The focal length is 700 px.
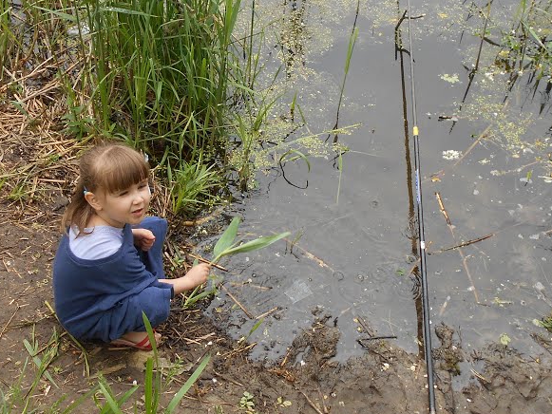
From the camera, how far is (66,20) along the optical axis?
307cm

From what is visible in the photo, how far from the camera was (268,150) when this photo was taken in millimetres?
3049

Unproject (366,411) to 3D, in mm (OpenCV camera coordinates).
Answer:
(280, 639, 2230)

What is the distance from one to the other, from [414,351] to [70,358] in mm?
1139

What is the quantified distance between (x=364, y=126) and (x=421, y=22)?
0.89 m

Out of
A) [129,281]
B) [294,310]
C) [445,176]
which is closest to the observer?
[129,281]

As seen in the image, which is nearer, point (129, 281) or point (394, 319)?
point (129, 281)

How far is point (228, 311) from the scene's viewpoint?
2475 millimetres

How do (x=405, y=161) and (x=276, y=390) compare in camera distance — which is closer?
(x=276, y=390)

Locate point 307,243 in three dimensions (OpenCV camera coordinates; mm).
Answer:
(120, 141, 2734)

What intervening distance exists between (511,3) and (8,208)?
9.40 feet

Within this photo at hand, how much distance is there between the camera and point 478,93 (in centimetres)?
339

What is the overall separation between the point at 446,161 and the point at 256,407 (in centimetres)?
144

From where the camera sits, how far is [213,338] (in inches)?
93.7

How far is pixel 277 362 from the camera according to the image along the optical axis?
234 cm

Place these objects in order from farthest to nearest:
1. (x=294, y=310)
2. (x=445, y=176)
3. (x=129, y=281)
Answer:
(x=445, y=176) > (x=294, y=310) > (x=129, y=281)

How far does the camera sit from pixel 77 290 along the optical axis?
2.05 metres

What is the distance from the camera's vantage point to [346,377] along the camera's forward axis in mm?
2320

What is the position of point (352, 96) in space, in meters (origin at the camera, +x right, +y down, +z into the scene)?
(0.36, -0.52, 3.29)

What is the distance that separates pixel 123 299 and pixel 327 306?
2.56ft

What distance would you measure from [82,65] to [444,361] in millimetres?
1855

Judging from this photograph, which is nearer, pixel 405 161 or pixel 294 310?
pixel 294 310

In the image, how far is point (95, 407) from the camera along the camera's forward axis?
203 cm
